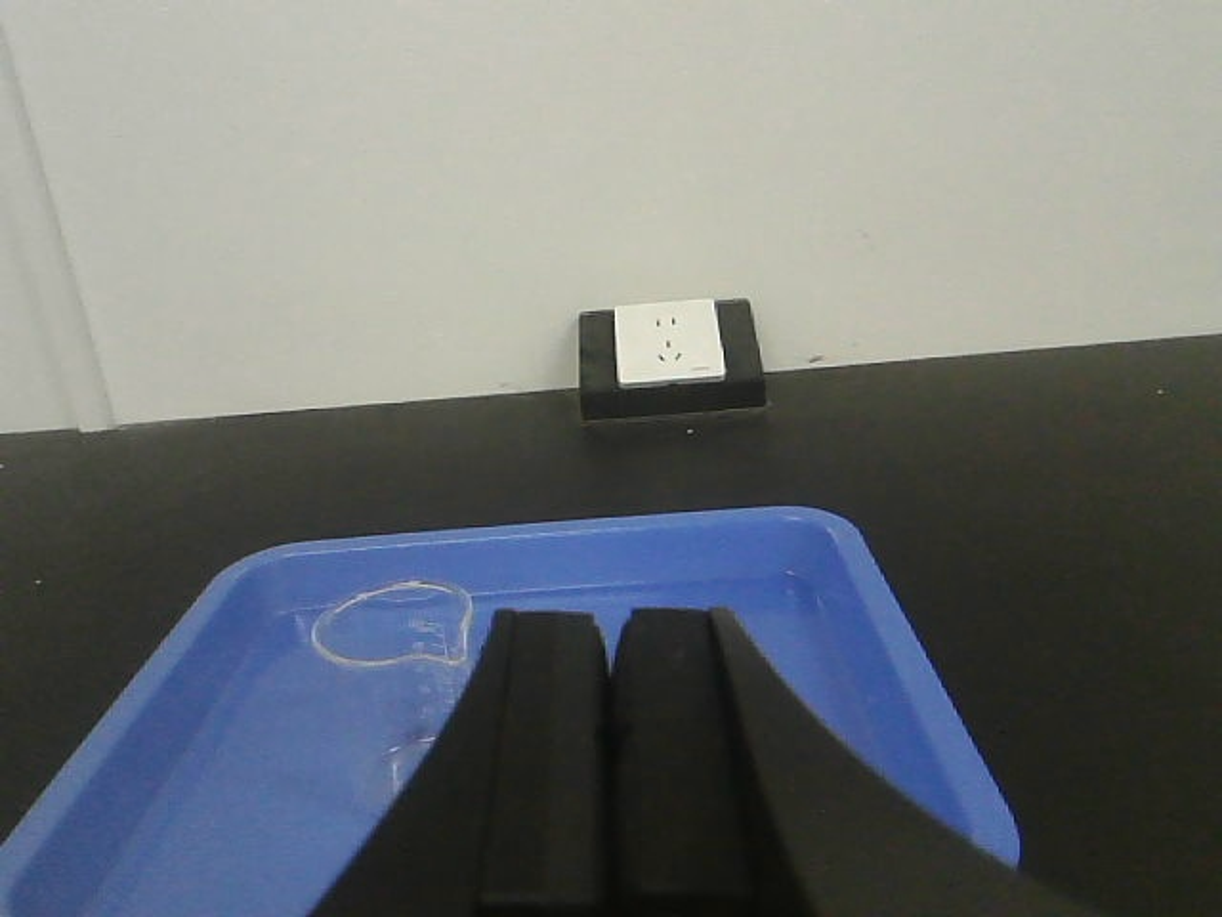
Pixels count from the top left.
What gripper opening do I need for the wall socket at (671,342)?
A. 5cm B. 15cm C. 9cm D. 3cm
-> C
What distance is the wall socket at (671,342) from the camera at?
A. 168cm B. 794cm C. 365cm D. 77cm
-> D
I'd like the distance from the camera to the blue tray at (573,535).
A. 29cm B. 50cm
-> B
